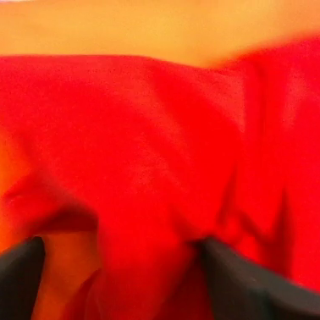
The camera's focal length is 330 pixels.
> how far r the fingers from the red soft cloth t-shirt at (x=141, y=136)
about 48 mm
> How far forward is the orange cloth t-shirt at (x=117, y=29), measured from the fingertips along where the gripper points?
about 95 mm
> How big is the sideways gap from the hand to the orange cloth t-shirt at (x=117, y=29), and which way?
left: 3 mm
